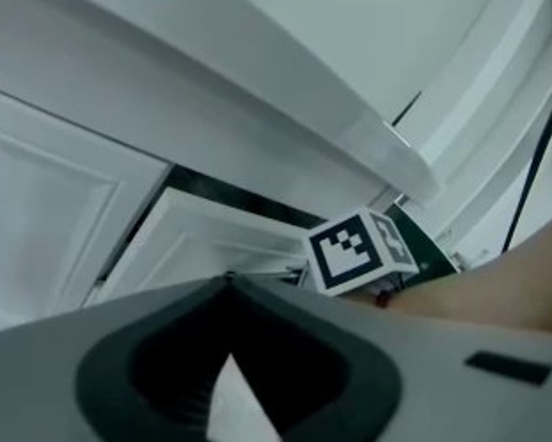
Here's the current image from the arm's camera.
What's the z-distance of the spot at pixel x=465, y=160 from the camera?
1.901 metres
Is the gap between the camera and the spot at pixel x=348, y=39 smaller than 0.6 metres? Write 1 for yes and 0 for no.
0
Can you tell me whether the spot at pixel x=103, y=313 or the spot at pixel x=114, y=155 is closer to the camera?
The spot at pixel x=103, y=313
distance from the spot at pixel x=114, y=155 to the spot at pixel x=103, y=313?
0.166 metres
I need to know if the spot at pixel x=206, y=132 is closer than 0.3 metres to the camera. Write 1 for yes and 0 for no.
1
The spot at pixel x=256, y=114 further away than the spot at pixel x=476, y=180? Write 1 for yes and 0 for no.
0
